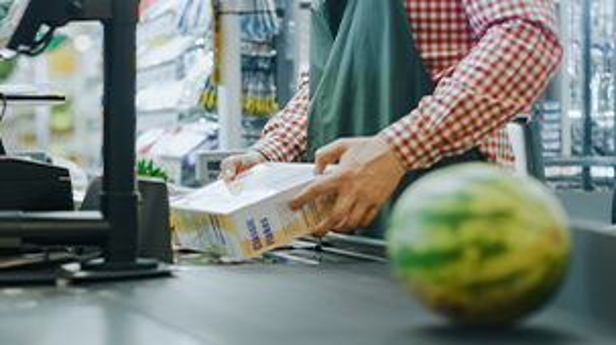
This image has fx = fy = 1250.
* **width across the watermelon:** 0.22 m
* **the watermelon observed depth:** 1.51 m
* **the cardboard box at pixel (x=249, y=212) length:** 0.28 m
* **line length the cardboard box at pixel (x=249, y=212) to the watermelon at pixel (x=478, y=244):** 0.67 m
